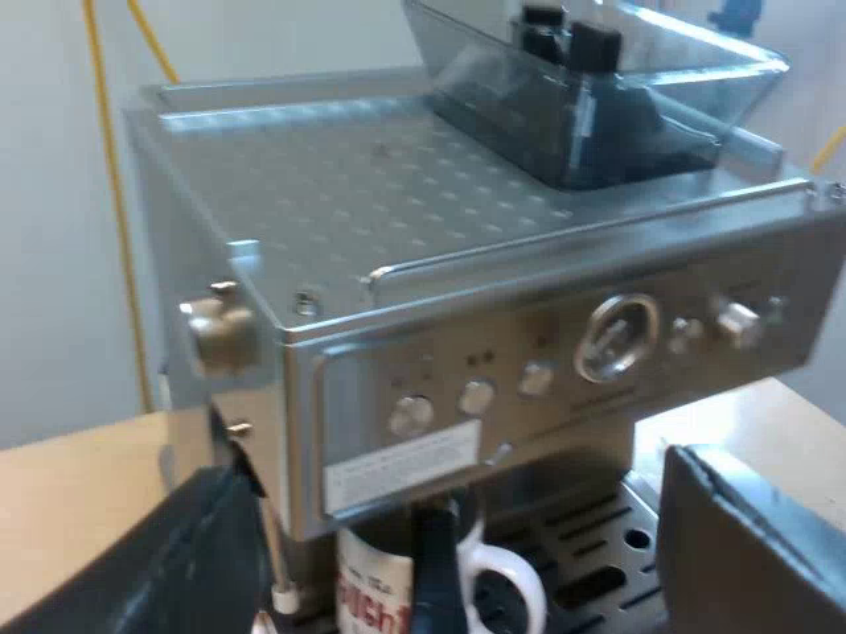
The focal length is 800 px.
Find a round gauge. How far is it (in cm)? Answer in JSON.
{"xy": [624, 329], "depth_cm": 35.4}
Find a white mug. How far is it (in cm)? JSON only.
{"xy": [374, 575], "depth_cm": 41.5}
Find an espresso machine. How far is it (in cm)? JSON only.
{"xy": [439, 276], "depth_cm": 29.3}
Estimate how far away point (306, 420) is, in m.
0.282
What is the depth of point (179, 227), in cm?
36.7
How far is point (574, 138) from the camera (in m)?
0.362
